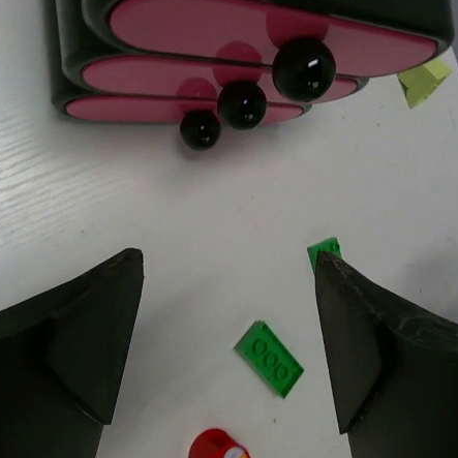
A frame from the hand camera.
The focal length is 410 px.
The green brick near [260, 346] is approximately 3.4 centimeters in width.
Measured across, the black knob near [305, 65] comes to 2.9 centimeters.
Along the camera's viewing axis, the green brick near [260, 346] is 34.3 centimeters out.
